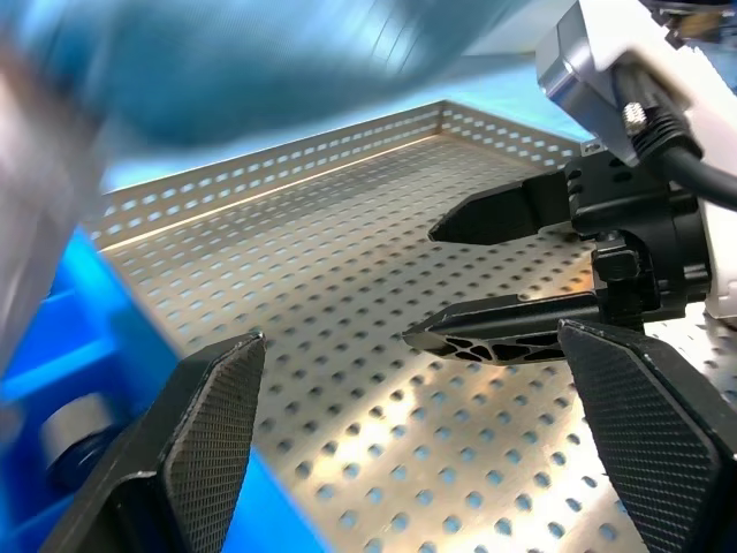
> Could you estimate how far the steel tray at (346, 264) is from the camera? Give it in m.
0.314
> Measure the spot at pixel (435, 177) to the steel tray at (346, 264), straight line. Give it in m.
0.167
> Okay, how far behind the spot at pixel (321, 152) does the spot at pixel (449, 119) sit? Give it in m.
0.097
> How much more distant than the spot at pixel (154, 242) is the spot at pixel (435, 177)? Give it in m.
0.106
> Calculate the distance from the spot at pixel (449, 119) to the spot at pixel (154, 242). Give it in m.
0.352
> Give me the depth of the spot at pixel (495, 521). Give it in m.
0.184
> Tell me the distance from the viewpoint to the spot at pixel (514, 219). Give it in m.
0.226
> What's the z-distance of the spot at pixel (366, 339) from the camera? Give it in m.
0.260
